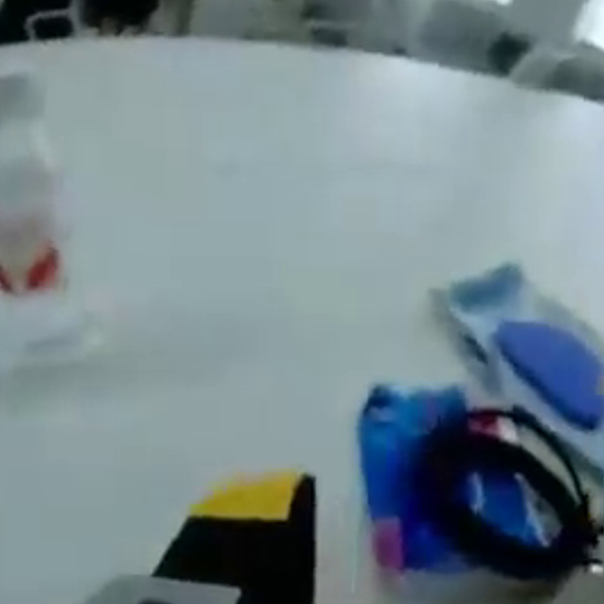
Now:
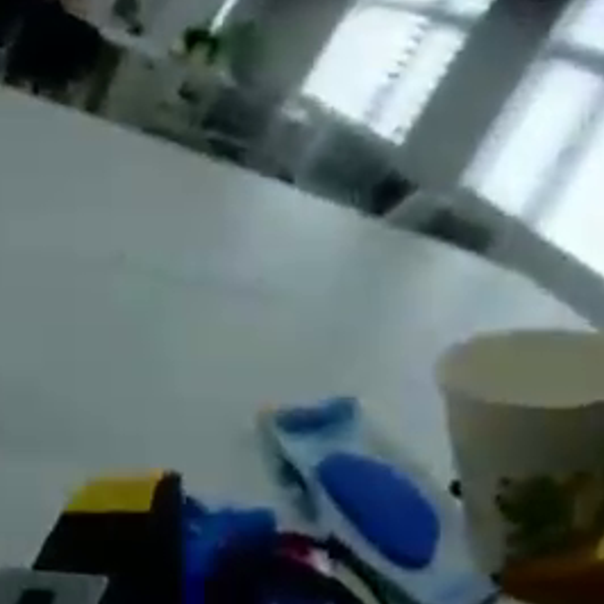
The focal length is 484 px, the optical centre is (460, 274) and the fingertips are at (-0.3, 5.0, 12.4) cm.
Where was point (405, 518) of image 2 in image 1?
[580, 380]
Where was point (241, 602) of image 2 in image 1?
[445, 480]
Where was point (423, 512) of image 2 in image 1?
[596, 371]
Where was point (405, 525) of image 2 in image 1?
[581, 387]
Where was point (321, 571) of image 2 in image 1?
[507, 440]
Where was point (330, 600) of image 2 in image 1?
[518, 470]
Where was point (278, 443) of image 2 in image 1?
[455, 319]
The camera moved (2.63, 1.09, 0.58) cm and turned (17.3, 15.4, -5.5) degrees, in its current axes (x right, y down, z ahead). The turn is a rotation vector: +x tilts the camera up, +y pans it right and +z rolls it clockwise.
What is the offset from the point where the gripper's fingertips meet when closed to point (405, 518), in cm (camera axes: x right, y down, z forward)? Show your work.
Same point in image 1: (580, 380)
Lens distortion: too large to triangulate
Depth by eye ~ 32.3 cm
Right of the camera ~ -4.1 cm
Down from the camera ~ 18.1 cm
From the fingertips = (right, down, depth) - fingertips = (-4.1, 18.1, 32.3) - (-0.3, 5.0, 12.4) = (-3.8, 13.1, 19.9) cm
Between the fingers? no
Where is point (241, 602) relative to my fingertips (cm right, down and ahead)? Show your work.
Same point in image 1: (445, 480)
Lens distortion: too large to triangulate
Depth by eye ~ 16.9 cm
Right of the camera ~ -10.2 cm
Down from the camera ~ 15.3 cm
From the fingertips = (right, down, depth) - fingertips = (-10.2, 15.3, 16.9) - (-0.3, 5.0, 12.4) = (-9.9, 10.3, 4.5) cm
Between the fingers? no
